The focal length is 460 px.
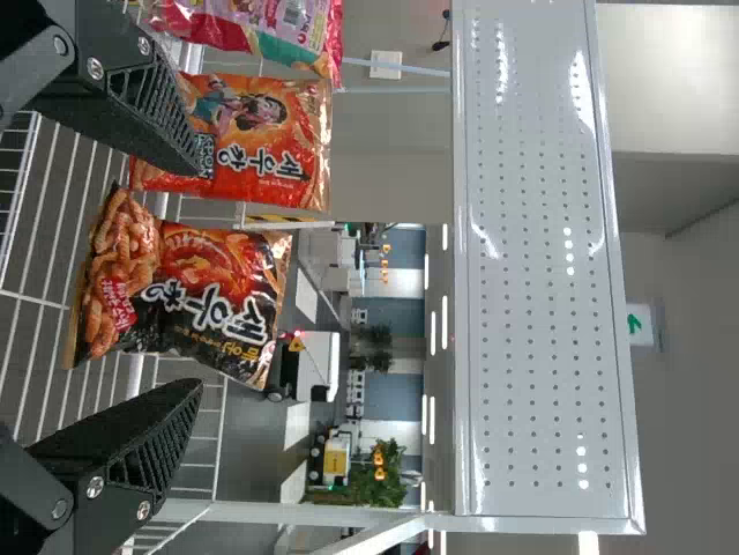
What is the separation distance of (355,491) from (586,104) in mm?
7420

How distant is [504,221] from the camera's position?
52.4 centimetres

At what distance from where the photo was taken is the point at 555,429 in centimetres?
47.1

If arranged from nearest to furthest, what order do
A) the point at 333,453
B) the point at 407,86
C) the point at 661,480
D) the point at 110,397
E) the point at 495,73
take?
the point at 110,397 < the point at 495,73 < the point at 407,86 < the point at 661,480 < the point at 333,453

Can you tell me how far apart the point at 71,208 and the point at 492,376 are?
428 mm

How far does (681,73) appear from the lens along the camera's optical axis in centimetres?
170.2

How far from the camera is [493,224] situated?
1.717 feet

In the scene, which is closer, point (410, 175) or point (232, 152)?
point (232, 152)

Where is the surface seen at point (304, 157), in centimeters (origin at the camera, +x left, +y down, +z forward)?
(7.8, -13.1, 50.7)

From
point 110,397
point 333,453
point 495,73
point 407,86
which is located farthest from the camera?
point 333,453

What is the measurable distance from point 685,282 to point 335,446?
19.632ft

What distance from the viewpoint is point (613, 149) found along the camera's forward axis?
1.620 m

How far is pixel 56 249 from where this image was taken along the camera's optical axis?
0.369m

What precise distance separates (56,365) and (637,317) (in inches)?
102.20

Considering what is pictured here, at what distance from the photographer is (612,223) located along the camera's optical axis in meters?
0.530

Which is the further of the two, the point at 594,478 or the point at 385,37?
the point at 385,37

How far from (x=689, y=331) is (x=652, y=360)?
0.245 meters

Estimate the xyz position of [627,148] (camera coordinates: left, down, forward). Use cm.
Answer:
(-90.9, -45.5, 162.2)

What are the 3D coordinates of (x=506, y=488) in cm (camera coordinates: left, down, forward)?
(-13.3, 21.6, 45.6)

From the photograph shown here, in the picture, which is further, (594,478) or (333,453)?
(333,453)

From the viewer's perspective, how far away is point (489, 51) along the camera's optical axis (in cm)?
57.9

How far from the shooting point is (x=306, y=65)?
1.795ft

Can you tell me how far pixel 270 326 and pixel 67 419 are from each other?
19.0 cm
